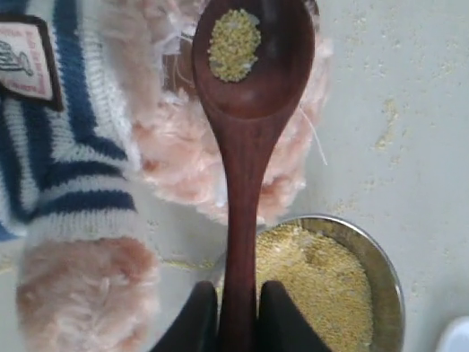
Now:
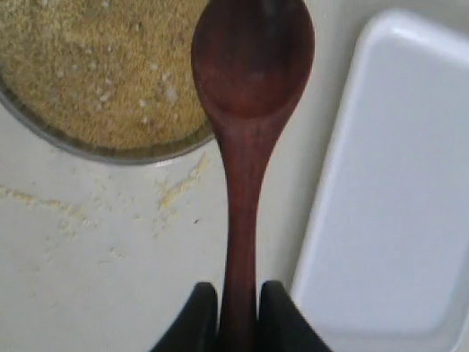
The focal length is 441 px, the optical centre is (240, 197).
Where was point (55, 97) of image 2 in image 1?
out of view
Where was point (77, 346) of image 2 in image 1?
out of view
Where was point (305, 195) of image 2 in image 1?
out of view
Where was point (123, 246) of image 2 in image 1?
out of view
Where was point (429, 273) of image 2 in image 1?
out of view
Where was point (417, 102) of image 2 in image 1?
out of view
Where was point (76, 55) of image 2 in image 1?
hidden
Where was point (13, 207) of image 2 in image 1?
out of view
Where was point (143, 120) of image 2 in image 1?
out of view
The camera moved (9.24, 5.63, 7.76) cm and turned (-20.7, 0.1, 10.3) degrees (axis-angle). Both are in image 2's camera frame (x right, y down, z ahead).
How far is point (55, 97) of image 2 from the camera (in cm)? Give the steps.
Match in image 1: out of view, so can't triangulate
Depth by eye ≈ 20.9 cm
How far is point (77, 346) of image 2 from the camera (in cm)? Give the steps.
Match in image 1: out of view, so can't triangulate
Depth by eye ≈ 28.3 cm
